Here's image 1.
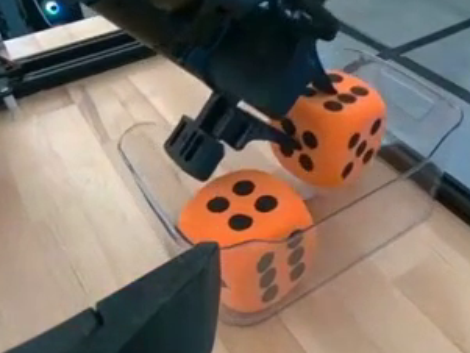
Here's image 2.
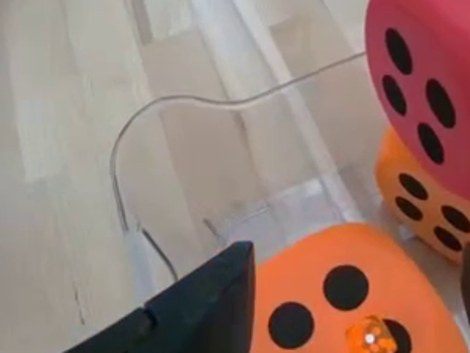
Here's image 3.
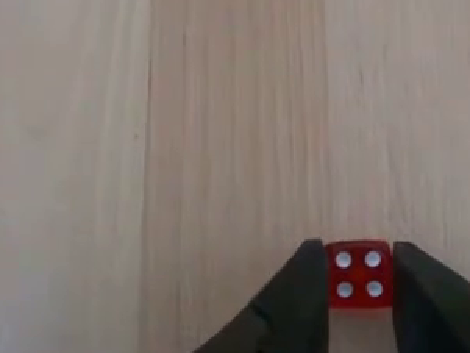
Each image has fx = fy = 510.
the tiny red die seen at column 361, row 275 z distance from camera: 10.7 cm
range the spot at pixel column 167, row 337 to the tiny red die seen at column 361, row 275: 4.7 cm
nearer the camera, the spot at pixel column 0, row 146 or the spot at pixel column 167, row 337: the spot at pixel column 167, row 337
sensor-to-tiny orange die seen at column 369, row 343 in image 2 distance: 17.5 cm
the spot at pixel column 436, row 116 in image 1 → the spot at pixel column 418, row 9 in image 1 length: 260.0 cm
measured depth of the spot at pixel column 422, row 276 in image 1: 40.8 cm
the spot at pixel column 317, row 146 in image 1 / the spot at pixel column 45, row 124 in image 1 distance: 38.1 cm
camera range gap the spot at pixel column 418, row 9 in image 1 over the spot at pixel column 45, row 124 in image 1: 207.0 cm
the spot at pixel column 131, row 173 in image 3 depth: 13.1 cm
